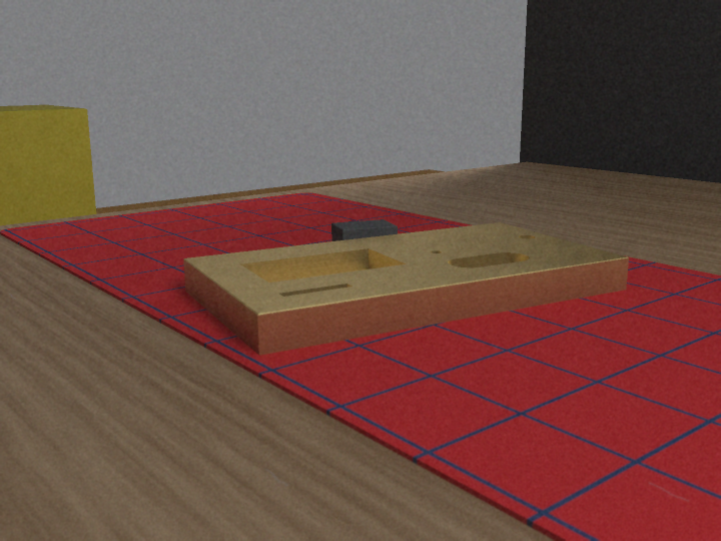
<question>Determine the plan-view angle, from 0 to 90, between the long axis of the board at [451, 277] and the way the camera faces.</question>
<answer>62 degrees</answer>
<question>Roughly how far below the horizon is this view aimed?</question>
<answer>14 degrees</answer>
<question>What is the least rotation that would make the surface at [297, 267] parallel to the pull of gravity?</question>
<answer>0 degrees</answer>
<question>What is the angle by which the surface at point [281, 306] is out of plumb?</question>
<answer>88 degrees</answer>
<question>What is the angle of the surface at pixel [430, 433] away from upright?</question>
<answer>90 degrees</answer>
